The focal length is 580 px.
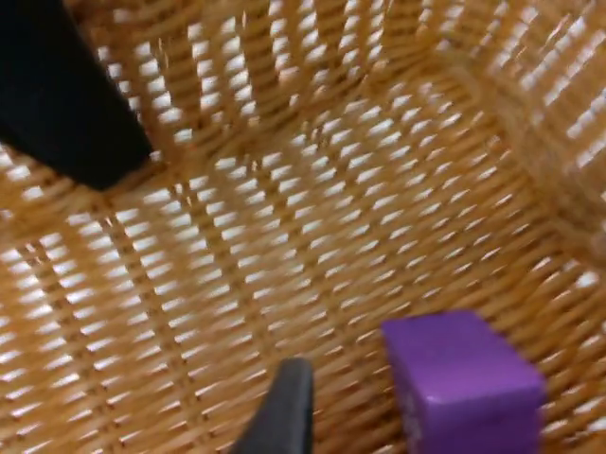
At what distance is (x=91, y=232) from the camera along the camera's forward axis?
7.73 inches

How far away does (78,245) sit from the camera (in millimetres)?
194
